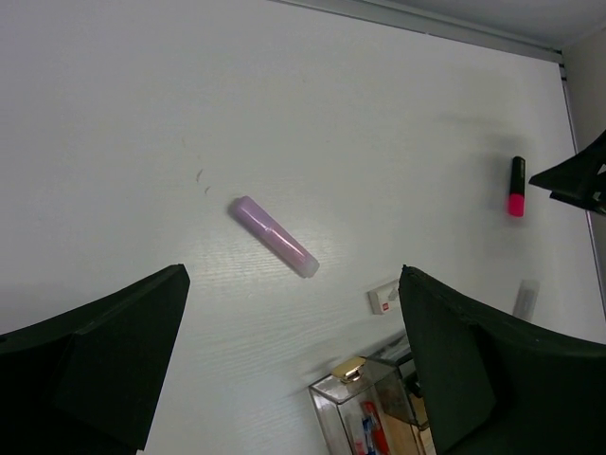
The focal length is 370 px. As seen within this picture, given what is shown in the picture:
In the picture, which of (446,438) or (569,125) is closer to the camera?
(446,438)

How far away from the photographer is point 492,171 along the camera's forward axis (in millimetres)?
611

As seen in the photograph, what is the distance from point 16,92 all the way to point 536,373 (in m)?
0.415

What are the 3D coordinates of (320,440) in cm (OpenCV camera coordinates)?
(1.6, 23.8, 41.4)

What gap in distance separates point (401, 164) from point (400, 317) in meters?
0.208

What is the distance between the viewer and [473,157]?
593mm

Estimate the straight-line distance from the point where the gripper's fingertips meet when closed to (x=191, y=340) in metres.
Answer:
0.256

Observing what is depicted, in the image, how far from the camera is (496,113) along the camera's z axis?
0.636 meters

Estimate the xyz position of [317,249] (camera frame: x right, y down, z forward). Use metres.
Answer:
(0.013, 0.026, 0.441)

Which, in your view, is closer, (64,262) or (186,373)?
(64,262)

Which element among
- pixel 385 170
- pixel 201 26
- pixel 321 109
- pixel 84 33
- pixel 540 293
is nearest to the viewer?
pixel 84 33

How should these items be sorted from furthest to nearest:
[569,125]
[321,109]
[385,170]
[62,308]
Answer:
[569,125] > [385,170] > [321,109] > [62,308]

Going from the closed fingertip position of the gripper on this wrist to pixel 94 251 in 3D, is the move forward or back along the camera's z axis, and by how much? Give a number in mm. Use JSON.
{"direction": "forward", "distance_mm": 185}

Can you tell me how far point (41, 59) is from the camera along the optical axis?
0.332m

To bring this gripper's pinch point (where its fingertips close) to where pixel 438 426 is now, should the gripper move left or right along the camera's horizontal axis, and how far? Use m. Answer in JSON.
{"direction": "right", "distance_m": 0.045}

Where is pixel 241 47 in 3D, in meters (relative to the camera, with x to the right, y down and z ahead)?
(-0.075, -0.208, 0.426)

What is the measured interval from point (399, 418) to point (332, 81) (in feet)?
1.368

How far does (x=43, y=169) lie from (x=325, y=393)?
34.4 centimetres

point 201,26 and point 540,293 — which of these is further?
point 540,293

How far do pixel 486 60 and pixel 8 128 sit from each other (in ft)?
2.257

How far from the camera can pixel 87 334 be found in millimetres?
83

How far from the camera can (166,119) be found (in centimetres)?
37.7

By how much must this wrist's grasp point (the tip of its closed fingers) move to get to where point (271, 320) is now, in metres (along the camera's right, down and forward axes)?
(-0.032, 0.083, 0.255)

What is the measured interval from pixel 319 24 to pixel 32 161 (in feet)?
1.205

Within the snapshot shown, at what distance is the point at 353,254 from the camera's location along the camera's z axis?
46.3cm

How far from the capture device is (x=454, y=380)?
0.093m

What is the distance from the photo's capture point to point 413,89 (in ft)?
1.797
